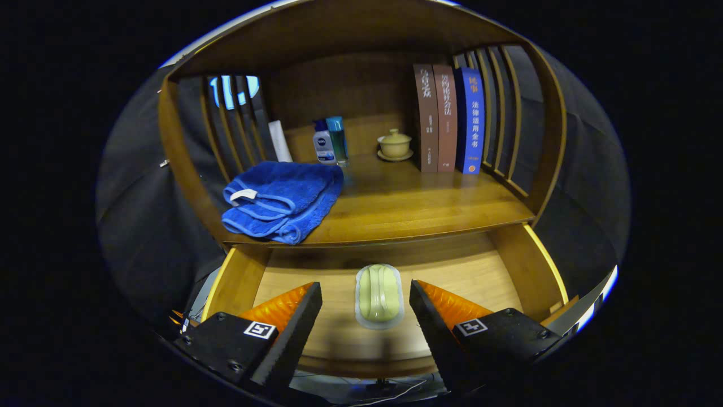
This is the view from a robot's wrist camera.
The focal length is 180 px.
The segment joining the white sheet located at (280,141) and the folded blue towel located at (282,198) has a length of 25 centimeters.
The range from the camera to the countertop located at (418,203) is 28 centimeters.
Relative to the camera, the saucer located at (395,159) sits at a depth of 41 centimeters.
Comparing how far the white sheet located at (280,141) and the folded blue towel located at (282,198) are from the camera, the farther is the white sheet.
